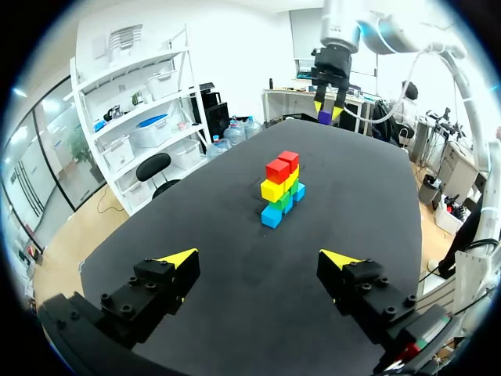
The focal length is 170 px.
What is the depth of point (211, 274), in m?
0.255
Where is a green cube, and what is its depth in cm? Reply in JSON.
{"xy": [280, 204], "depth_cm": 30.6}
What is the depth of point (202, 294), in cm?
22.4
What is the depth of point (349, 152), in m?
0.538
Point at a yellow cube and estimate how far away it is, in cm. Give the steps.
Location: (272, 191)
Opposite edges: (260, 188), (282, 194)
Apparent span = sqrt((282 - 260)**2 + (194 - 188)**2) = 23 px
True span ~ 4.1 cm
Distance = focal length * true span / apparent span = 170 * 4.1 / 23 = 30.3 cm
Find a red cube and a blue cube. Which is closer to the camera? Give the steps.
Red cube: at (277, 168), depth ~ 27.6 cm
Blue cube: at (270, 215), depth ~ 31.2 cm
Depths: 27.6 < 31.2
Closer: red cube
